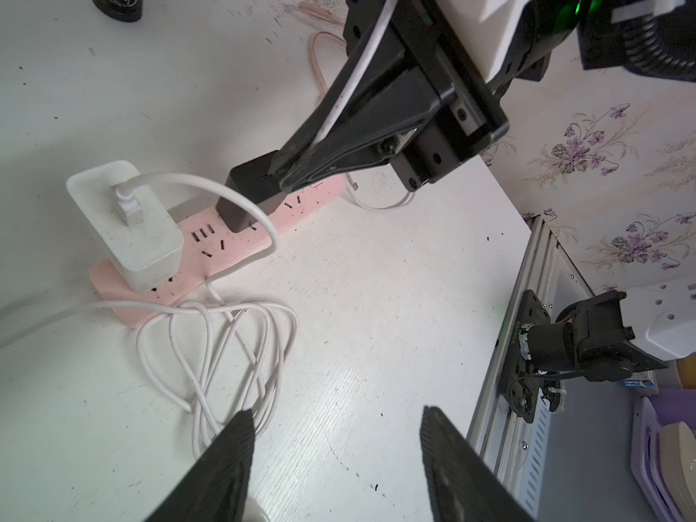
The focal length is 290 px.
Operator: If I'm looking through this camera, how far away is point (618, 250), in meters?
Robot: roughly 0.618 m
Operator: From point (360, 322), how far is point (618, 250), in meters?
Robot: roughly 0.630 m
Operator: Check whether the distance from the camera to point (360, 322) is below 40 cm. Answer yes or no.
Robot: yes
